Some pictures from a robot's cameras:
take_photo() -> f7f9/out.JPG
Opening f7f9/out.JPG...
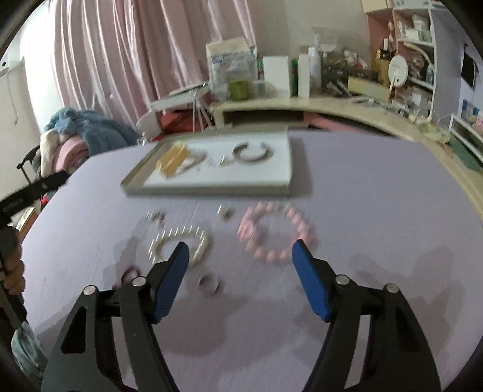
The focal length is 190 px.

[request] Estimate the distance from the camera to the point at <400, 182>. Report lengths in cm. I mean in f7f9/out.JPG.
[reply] 23.2 centimeters
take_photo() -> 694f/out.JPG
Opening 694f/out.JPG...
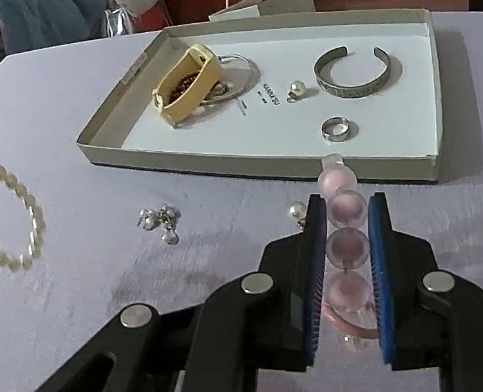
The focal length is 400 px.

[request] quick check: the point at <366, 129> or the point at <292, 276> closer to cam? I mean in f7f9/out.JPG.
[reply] the point at <292, 276>
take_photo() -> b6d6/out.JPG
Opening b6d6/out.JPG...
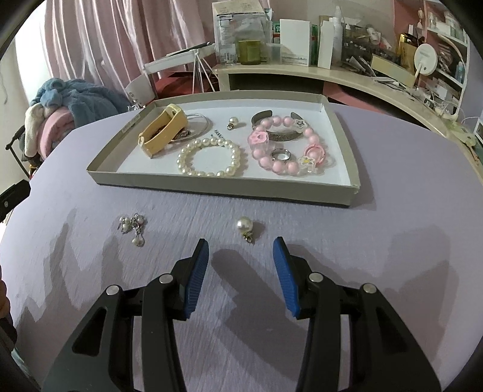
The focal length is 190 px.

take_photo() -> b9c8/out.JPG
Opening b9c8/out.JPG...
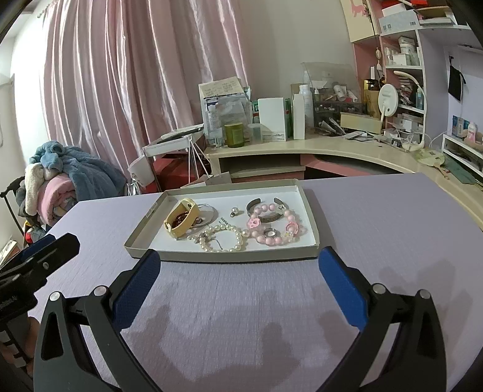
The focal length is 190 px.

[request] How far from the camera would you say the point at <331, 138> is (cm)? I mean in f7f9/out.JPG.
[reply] 36.1 centimeters
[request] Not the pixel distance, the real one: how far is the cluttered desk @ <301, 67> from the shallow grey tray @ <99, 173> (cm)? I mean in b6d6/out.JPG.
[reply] 65.3 centimeters
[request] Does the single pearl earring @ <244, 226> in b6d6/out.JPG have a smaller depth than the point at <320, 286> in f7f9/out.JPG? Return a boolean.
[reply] false
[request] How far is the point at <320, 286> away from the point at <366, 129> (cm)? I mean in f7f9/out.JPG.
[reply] 69.3 centimeters
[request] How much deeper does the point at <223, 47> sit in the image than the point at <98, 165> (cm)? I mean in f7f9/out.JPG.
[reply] 18.6 centimeters
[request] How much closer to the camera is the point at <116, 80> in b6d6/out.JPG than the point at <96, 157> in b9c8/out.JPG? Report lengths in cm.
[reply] 20.1 centimeters
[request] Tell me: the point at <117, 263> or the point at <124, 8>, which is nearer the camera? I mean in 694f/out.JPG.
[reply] the point at <117, 263>
